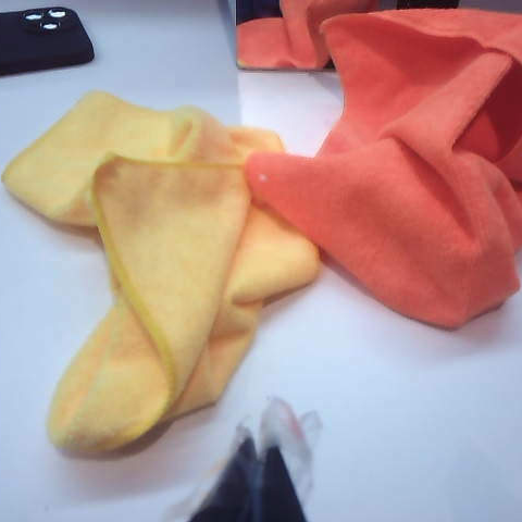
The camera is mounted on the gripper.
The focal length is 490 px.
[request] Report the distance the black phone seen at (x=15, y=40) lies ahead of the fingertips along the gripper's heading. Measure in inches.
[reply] 14.5 in
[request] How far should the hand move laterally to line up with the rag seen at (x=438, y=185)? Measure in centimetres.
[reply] 7.7 cm to the right
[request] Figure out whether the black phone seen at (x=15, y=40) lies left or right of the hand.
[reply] Left
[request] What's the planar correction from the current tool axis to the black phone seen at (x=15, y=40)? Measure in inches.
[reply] 9.0 in to the left; 1.7 in up
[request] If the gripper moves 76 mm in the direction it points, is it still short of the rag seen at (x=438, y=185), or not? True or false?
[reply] True
